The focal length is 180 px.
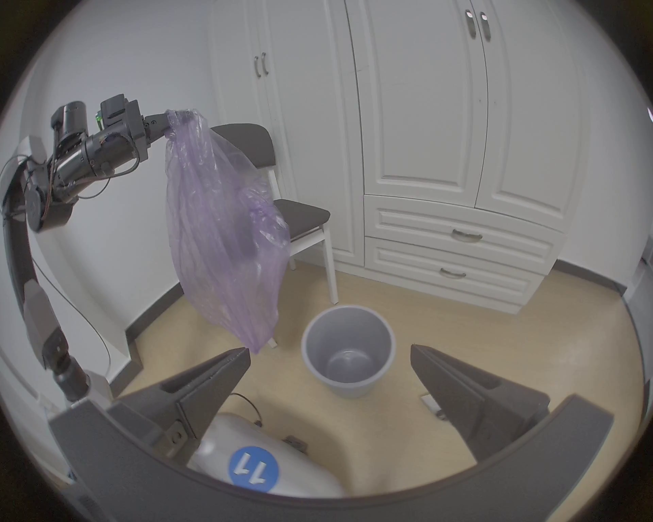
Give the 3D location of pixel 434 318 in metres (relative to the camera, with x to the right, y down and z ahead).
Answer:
(0.460, 0.242, 0.661)

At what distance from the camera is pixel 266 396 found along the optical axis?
0.495 meters

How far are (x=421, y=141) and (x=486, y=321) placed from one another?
30.09 inches

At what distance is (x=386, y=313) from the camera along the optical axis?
725 mm

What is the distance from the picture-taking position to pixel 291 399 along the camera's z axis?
488 mm

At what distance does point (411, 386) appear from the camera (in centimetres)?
47.0

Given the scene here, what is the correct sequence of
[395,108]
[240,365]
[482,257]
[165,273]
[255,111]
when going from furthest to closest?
[165,273] → [255,111] → [482,257] → [395,108] → [240,365]

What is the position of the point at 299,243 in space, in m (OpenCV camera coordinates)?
(-0.085, -0.057, 0.539)

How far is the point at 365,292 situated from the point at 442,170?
605 millimetres

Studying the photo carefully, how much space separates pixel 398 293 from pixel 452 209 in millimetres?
451

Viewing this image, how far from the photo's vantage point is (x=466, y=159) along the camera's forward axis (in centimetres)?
40.2

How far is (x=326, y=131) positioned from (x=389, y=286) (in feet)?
2.432

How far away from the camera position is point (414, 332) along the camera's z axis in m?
0.630

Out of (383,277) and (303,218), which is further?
(383,277)

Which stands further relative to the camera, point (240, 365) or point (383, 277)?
point (383, 277)

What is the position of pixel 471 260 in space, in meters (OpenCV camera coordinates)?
(0.555, -0.005, 0.563)

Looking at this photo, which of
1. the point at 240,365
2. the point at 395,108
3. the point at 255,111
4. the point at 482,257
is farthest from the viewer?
the point at 255,111

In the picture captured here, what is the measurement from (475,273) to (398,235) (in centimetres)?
36.0

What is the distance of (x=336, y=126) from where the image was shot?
1.761 feet

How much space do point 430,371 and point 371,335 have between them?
18.53 inches

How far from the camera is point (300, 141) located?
633 mm

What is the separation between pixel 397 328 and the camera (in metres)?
0.659
